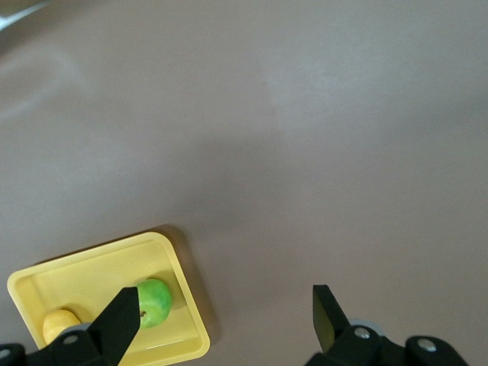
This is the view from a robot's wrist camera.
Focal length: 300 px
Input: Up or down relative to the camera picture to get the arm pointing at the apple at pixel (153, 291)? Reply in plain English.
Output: Down.
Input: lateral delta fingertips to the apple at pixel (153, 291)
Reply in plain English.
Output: Roughly 14.4 cm to the left for the apple at pixel (153, 291).
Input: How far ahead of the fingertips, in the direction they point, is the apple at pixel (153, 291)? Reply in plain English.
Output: That'd be 32.4 cm.
